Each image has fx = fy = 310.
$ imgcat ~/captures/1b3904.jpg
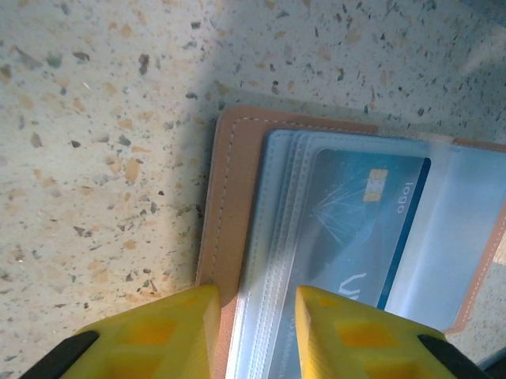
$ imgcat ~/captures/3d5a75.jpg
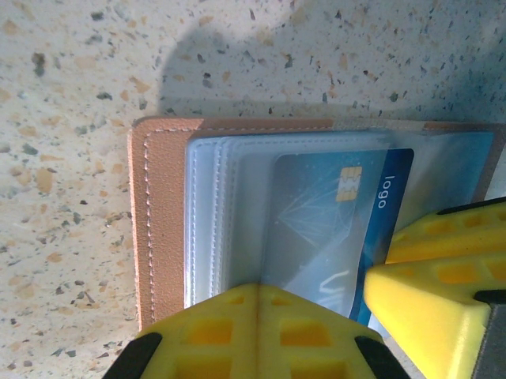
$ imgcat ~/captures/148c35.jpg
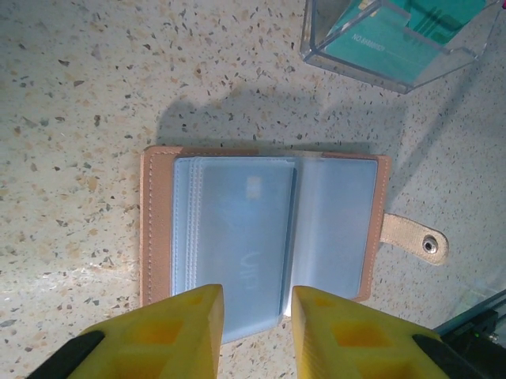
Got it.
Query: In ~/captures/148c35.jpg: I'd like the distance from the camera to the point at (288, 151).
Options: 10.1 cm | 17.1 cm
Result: 17.1 cm
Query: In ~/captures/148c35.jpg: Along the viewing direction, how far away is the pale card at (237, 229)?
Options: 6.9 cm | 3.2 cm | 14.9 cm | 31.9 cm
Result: 14.9 cm
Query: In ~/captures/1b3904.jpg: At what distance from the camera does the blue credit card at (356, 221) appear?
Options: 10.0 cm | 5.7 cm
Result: 10.0 cm
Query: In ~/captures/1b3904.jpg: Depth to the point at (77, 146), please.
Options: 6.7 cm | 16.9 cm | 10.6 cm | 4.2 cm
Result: 6.7 cm
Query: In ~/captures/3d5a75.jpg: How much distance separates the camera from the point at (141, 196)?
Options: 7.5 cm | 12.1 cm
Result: 7.5 cm
